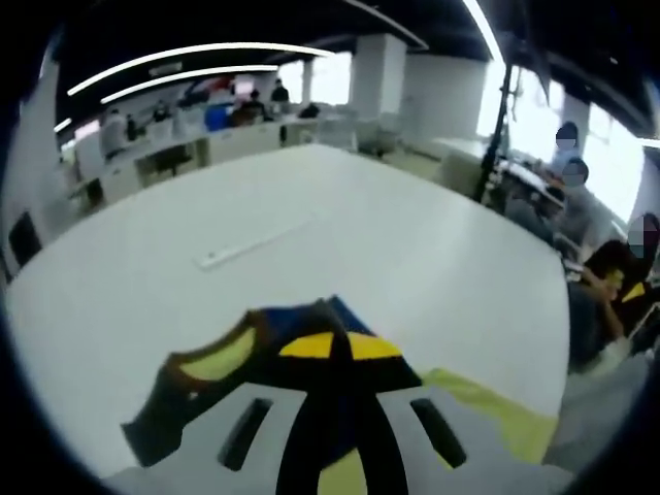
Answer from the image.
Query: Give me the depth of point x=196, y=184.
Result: 59 centimeters.
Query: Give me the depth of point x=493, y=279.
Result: 33 centimeters.
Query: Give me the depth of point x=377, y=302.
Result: 29 centimeters.
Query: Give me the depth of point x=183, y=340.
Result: 20 centimeters.
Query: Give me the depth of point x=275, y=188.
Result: 57 centimeters.
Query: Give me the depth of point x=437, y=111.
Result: 374 centimeters.
